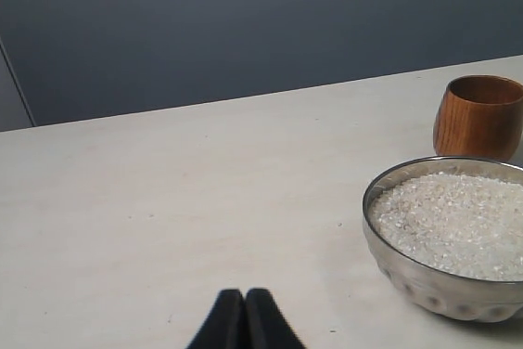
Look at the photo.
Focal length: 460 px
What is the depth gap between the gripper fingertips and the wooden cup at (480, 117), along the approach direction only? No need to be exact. 30 centimeters
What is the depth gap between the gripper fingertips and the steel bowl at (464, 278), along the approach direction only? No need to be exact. 13 centimeters
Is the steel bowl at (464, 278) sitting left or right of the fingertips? Right
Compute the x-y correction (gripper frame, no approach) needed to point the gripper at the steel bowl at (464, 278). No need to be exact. Right 12 centimeters, then down 6 centimeters
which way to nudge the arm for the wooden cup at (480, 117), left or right Right
